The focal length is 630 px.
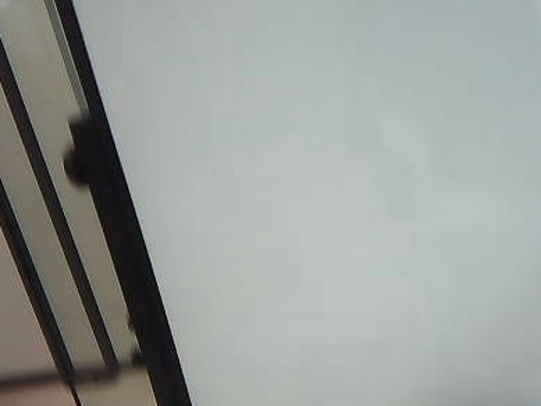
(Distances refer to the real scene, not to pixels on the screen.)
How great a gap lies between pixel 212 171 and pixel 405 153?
0.212 metres

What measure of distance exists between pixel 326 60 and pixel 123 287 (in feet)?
1.171

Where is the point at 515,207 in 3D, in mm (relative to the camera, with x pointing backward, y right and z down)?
(-672, 268, 5)

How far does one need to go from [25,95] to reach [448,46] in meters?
1.167

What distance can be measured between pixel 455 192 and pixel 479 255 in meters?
0.081

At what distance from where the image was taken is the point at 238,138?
69.3 centimetres

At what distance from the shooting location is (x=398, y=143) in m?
0.668

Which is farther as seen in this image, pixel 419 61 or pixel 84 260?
pixel 84 260

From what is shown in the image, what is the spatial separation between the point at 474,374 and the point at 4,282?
2.041 meters

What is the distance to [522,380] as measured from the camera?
0.736 meters

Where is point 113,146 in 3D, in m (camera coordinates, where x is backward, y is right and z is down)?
(-0.718, -0.170, -0.061)

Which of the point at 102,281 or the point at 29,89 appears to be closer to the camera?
the point at 29,89

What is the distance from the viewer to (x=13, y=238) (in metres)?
1.644

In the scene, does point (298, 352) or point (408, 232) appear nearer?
point (408, 232)

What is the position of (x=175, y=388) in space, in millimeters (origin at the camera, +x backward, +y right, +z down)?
(-803, -119, 235)

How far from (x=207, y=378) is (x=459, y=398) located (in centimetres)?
31.7

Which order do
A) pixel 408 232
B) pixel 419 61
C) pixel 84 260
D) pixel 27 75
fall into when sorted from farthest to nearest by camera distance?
pixel 84 260, pixel 27 75, pixel 408 232, pixel 419 61

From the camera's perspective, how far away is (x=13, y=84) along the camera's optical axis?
60.08 inches

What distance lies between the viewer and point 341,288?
73.1 cm

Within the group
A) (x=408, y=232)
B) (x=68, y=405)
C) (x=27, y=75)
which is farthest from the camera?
(x=68, y=405)

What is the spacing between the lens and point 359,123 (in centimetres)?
66.8

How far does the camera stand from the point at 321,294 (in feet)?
2.420

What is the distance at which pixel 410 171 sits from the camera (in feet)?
2.216
